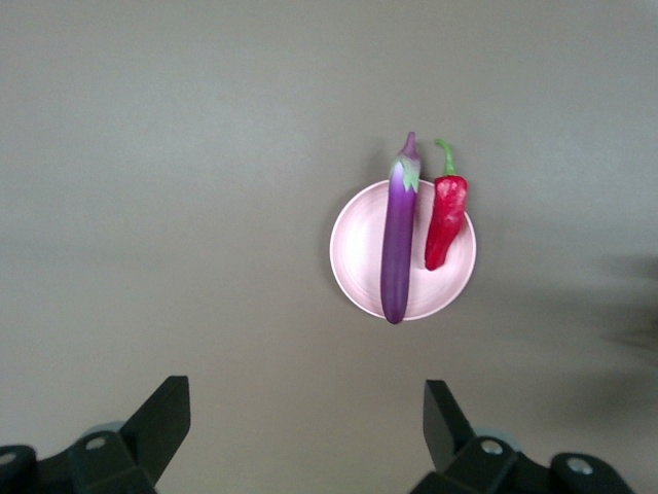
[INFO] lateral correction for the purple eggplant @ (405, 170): Right by 10 centimeters.
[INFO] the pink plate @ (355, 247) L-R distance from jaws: Right by 4 centimeters.
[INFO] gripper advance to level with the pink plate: 41 centimeters.
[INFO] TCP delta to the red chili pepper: Right by 16 centimeters, up by 11 centimeters and forward by 34 centimeters.
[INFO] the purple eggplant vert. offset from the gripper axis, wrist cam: Up by 13 centimeters.
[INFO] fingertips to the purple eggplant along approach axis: 33 centimeters.
